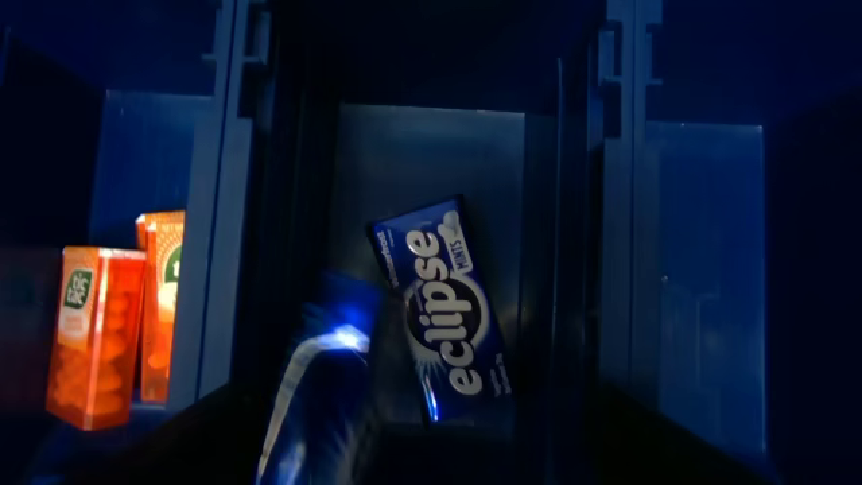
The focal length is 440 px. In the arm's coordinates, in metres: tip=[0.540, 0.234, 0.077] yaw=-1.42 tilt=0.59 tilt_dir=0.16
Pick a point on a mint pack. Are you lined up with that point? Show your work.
Mint pack: pixel (445, 310)
Spot straight below the gripper: (431, 343)
Error right in the image ~ 0.005 m
Error up in the image ~ 0.013 m
Image right, in the arm's axes = (cos(yaw), sin(yaw)) = (cos(-1.42), sin(-1.42)) = (0.150, -0.989)
Image up, in the arm's axes = (-sin(yaw), cos(yaw)) = (0.989, 0.150)
Move = error right * image right + error up * image up = 0.005 * (0.150, -0.989) + 0.013 * (0.989, 0.150) = (0.014, -0.003) m
Target = tip + move = (0.540, 0.234) + (0.014, -0.003) = (0.554, 0.231) m
Distance to move = sqrt(0.014**2 + (-0.003)**2) = 0.014 m
Lined up (within 0.02 m)? 0.014 < 0.02, so yes
